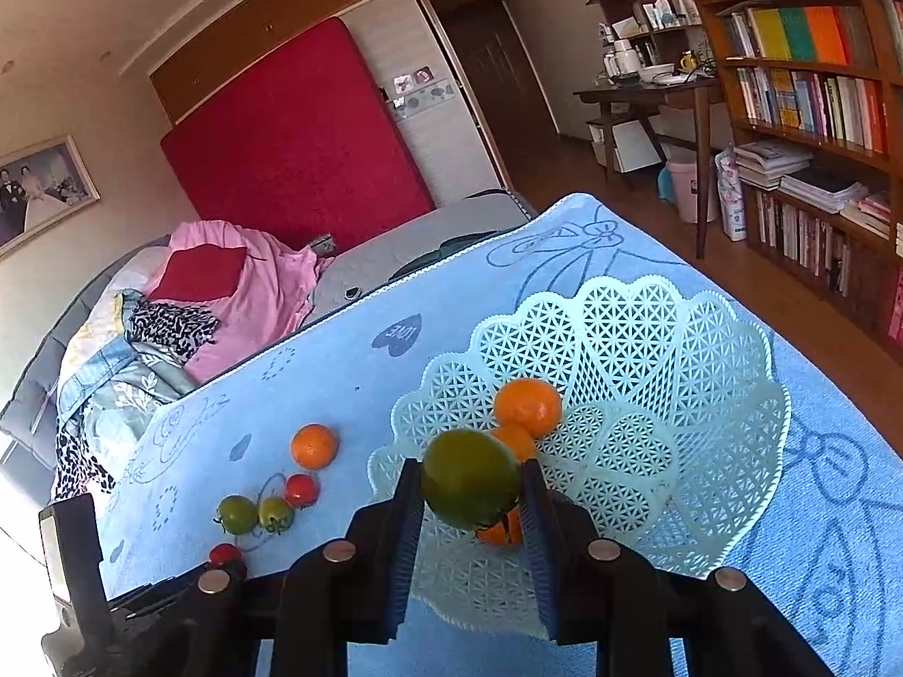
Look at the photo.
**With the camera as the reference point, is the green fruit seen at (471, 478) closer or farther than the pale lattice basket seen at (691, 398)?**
closer

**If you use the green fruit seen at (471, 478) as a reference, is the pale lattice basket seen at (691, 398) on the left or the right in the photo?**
right

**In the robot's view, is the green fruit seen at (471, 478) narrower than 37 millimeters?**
yes

